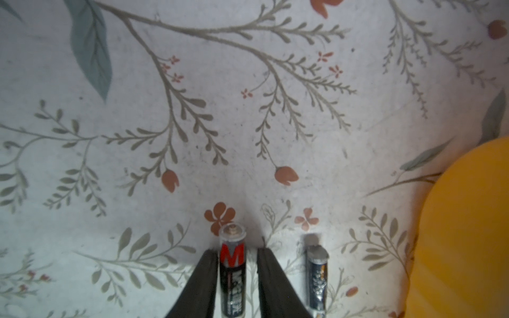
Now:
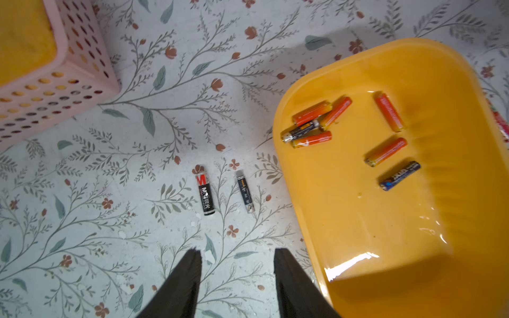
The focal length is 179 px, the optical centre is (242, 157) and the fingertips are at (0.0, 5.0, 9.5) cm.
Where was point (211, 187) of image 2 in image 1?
[247, 264]
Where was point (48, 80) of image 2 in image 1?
out of view
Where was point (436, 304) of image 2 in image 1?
out of view
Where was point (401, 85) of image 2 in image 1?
out of view
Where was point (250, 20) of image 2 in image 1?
out of view
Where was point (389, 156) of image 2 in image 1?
out of view
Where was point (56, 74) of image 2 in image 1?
out of view
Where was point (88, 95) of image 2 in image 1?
out of view
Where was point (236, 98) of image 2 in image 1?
[364, 56]
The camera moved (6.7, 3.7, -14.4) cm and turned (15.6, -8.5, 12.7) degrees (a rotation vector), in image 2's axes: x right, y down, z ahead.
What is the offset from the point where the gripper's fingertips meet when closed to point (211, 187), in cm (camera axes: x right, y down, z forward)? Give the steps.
Match in image 1: (247, 264)
Lens distortion: small
With the camera's turn undone = (247, 264) rotated by (-15.6, 8.5, -12.7) degrees = (315, 341)
Disparity in y = 341 - 187 = 154 px
Pixels from centre = 341 - 157 = 184 px
Depth = (focal length * move down - pixels from centre * move ahead) / disparity = (179 * 3.7 - 184 * (-14.4)) / 154 = (662.3 - (-2649.6)) / 154 = 3311.9 / 154 = 21.5 cm
Right of the camera: about -3.8 cm
Down from the camera: about 3.4 cm
From the fingertips = (right, down, depth) - fingertips = (-3.8, 3.4, 21.5) - (0.0, 5.0, 9.5) = (-3.8, -1.6, 12.0) cm
Would closing now pinch that exact spot? no
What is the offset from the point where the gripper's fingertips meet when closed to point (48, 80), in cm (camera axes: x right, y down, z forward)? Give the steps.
Match in image 1: out of view, so can't triangulate
Depth: about 16.9 cm
Right of the camera: about -18.5 cm
Down from the camera: about -6.8 cm
From the fingertips = (right, down, depth) - fingertips = (-18.5, -6.8, 16.9) - (0.0, 5.0, 9.5) = (-18.5, -11.8, 7.4) cm
Would closing now pinch that exact spot? no
